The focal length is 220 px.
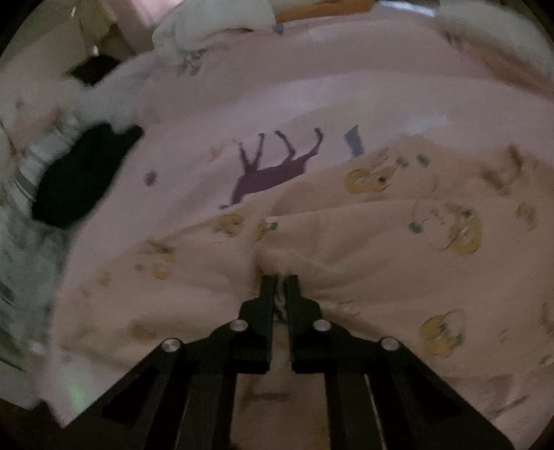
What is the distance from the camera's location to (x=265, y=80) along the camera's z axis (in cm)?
29.7

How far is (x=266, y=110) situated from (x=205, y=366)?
0.270 meters

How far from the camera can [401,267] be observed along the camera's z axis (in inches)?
4.30

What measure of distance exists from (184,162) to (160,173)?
0.041 m

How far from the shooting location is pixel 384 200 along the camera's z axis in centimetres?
13.4

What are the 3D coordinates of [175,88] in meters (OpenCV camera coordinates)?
(-0.218, -0.292, 0.369)

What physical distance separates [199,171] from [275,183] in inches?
3.76

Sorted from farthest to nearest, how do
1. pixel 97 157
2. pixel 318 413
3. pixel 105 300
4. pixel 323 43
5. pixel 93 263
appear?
1. pixel 97 157
2. pixel 323 43
3. pixel 93 263
4. pixel 105 300
5. pixel 318 413

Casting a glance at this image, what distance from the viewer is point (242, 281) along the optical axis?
0.449 ft

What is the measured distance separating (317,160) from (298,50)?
249 millimetres

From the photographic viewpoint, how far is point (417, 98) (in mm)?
173

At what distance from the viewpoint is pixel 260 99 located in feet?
0.913

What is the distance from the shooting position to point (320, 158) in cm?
17.8

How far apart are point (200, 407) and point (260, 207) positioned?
0.465 ft

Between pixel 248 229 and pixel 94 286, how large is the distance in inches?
8.33

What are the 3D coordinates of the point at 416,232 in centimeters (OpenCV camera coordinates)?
(8.6, 0.4, 11.6)

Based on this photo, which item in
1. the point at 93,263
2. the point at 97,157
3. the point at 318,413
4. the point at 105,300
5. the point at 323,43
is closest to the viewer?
the point at 318,413

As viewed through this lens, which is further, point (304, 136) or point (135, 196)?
point (135, 196)

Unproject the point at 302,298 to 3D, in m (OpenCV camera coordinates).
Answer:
(0.012, 0.035, 0.100)

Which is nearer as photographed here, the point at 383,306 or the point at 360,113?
the point at 383,306

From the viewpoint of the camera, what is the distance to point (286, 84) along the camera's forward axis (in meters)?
0.282

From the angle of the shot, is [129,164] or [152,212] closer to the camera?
[152,212]

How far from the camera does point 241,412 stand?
0.088 metres
